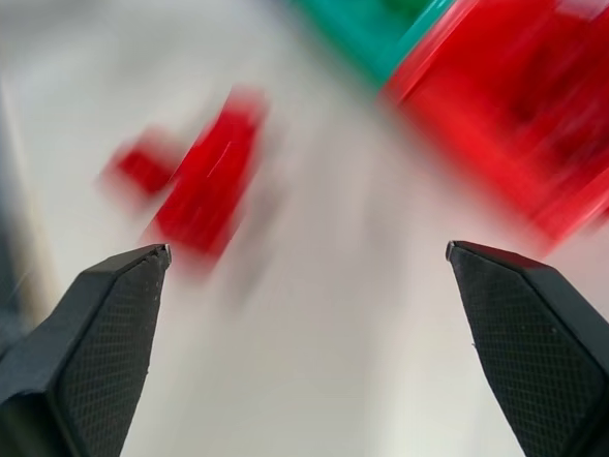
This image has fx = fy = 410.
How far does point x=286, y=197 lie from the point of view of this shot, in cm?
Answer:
Around 22.0 cm.
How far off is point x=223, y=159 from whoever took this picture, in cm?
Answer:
Around 21.5 cm.
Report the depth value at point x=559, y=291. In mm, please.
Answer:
Around 71 mm.
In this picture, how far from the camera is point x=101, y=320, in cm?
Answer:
Around 6.6 cm.
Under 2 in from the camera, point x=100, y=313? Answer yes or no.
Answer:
No.
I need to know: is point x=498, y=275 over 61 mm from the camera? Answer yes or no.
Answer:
Yes.
